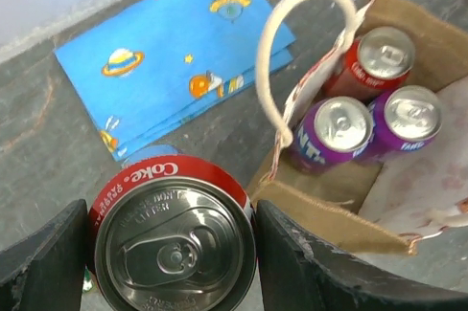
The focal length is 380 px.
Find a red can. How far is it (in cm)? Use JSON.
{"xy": [377, 64], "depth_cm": 36.7}
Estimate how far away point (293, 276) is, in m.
0.093
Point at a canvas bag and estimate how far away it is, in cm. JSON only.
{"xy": [276, 184], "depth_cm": 31.7}
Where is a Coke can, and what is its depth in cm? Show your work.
Position in the image: (175, 253)
Edges: (92, 246), (253, 242)
Size in pixels = √((253 − 92)² + (246 − 242)²) = 161 px
Real size ≈ 5.4 cm
Depth = focal length × real size ÷ size in pixels = 380 × 5.4 ÷ 161 = 12.7 cm
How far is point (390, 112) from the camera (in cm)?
35.7
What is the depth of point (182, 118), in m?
0.482
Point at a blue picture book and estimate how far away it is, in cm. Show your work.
Position in the image: (147, 71)
Edges: (85, 106), (266, 1)
Size in pixels = √((266 − 85)² + (106 − 1)²) = 209 px
Real size ≈ 28.3 cm
Depth = focal length × real size ÷ size in pixels = 380 × 28.3 ÷ 209 = 51.5 cm
